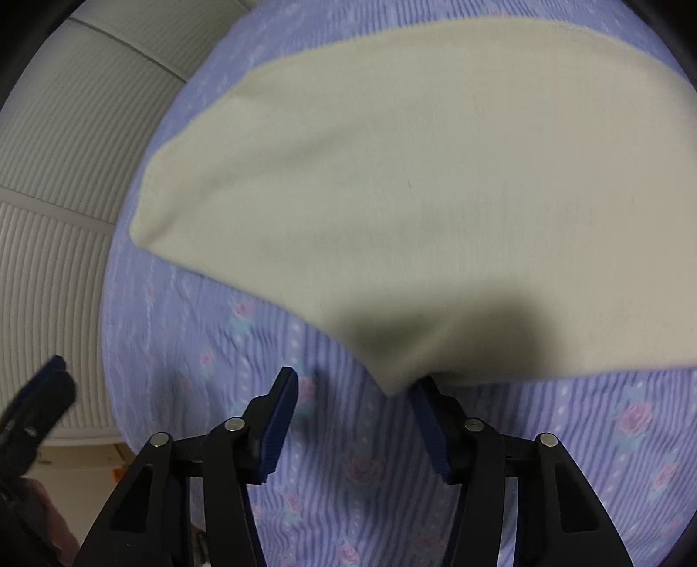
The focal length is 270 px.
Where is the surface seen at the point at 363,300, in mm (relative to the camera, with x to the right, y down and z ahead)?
(5, 0, 114)

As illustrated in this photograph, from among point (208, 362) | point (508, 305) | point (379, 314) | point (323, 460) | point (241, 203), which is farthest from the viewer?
point (208, 362)

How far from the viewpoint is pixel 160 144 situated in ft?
1.149

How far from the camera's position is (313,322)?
0.425ft

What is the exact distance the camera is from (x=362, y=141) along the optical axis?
128 millimetres

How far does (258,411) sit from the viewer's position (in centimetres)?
8.6

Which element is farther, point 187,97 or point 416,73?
point 187,97

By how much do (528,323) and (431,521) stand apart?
11.0 centimetres

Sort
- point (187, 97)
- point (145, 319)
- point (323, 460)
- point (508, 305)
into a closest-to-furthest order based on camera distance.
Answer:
1. point (508, 305)
2. point (323, 460)
3. point (145, 319)
4. point (187, 97)

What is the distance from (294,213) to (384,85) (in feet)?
0.333

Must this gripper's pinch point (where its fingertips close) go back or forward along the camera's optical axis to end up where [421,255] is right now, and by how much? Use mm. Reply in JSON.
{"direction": "back", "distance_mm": 24}

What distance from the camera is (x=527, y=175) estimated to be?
0.089 m

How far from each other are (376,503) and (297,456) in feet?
0.179

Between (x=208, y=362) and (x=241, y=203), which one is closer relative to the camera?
(x=241, y=203)

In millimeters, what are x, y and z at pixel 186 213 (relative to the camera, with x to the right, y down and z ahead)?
(-138, -72, 185)

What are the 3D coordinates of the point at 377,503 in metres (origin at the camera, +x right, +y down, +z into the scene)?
(0.014, 0.110, 0.114)

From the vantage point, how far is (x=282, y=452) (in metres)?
0.144

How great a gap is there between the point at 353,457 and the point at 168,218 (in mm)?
237

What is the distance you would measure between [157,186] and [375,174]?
0.245 meters

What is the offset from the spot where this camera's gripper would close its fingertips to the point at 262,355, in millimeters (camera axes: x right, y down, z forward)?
(-56, -2, 27)

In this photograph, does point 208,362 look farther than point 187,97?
No

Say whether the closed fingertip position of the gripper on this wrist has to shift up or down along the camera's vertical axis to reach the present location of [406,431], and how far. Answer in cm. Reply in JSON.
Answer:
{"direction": "down", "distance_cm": 2.6}

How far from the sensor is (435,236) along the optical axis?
0.343ft

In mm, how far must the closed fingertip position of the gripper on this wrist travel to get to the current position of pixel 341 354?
12

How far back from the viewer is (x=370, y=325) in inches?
4.39

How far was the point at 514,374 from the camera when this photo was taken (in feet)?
0.273

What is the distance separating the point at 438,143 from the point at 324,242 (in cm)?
7.5
